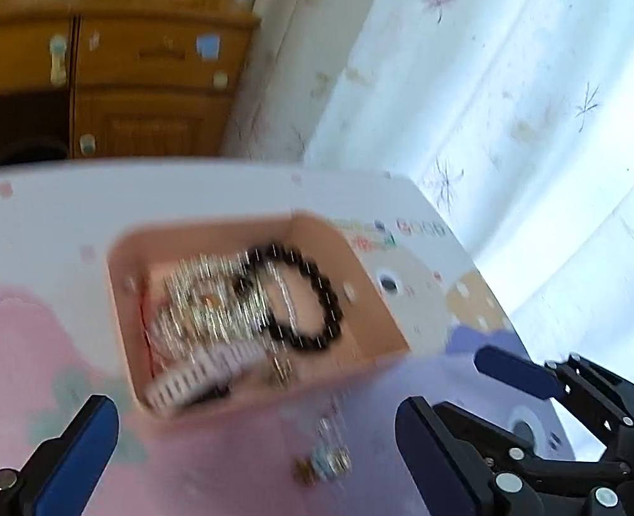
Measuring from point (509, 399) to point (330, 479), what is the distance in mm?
218

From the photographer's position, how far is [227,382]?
18.5cm

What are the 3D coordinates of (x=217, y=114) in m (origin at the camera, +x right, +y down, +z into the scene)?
(-0.204, -0.315, 0.781)

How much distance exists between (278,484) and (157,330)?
0.123 meters

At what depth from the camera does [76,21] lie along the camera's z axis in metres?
0.480

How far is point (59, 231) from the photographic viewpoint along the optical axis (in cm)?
25.1

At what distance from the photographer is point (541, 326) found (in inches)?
14.88

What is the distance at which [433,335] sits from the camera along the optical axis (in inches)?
13.45

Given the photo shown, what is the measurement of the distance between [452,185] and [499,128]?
10.8cm

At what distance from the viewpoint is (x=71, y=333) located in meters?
0.206

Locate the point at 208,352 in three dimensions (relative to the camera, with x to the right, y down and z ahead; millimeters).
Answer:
(-53, 47, 181)

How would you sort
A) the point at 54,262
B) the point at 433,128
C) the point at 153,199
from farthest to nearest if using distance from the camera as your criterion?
the point at 433,128, the point at 153,199, the point at 54,262

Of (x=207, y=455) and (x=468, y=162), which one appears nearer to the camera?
(x=207, y=455)

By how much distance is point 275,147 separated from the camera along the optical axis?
671 millimetres

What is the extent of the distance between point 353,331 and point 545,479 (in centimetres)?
19.5

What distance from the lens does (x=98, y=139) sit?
681 millimetres

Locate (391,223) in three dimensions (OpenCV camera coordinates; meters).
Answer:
(0.085, -0.039, 0.434)

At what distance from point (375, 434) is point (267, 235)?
0.169 meters

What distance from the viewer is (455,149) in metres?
0.467

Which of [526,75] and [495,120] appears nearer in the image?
[526,75]

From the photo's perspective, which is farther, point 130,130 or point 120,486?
point 130,130

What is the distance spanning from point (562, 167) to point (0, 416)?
0.529m

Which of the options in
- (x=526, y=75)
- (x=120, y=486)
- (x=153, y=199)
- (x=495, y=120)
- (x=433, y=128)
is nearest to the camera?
(x=120, y=486)
